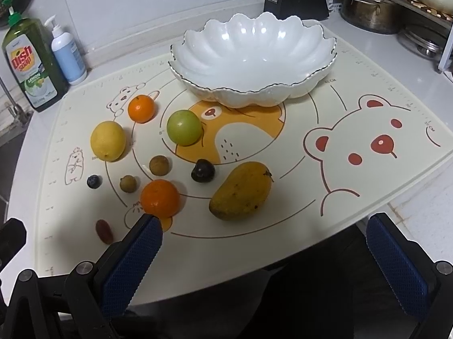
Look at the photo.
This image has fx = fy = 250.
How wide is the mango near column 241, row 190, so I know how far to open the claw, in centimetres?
The physical width of the mango near column 241, row 190 comes out to 4.8 cm.
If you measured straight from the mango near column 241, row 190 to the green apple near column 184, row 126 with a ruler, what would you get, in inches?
The distance separating the mango near column 241, row 190 and the green apple near column 184, row 126 is roughly 4.8 in.
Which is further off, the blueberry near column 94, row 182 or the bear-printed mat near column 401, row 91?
Between the blueberry near column 94, row 182 and the bear-printed mat near column 401, row 91, the one lying at greater depth is the bear-printed mat.
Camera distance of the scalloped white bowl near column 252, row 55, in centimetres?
The scalloped white bowl near column 252, row 55 is at a depth of 47.4 cm.
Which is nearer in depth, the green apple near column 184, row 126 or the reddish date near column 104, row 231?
Weighing the green apple near column 184, row 126 against the reddish date near column 104, row 231 for camera distance, the nearer is the reddish date.
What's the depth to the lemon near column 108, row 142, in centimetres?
The distance from the camera to the lemon near column 108, row 142 is 28.7 cm.
